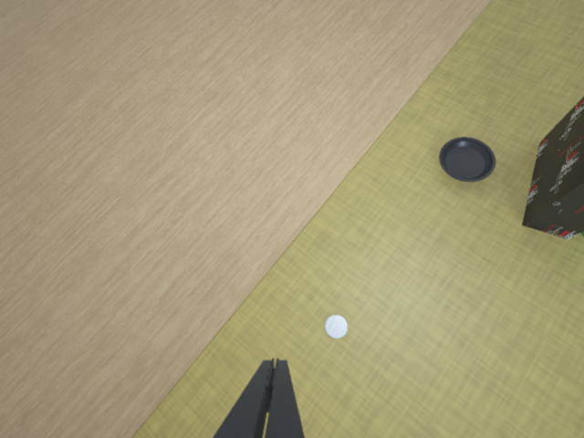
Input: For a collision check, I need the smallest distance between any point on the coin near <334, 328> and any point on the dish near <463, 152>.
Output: 19 cm
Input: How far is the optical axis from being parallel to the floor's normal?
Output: 24°
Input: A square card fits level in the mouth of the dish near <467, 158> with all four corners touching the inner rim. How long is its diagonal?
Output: 5 cm
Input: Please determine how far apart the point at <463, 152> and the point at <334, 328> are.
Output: 24 cm
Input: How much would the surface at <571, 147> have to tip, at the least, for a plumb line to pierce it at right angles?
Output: 90°
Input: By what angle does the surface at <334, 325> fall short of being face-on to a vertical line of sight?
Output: 0°
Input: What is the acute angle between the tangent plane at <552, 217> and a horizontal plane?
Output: 90°
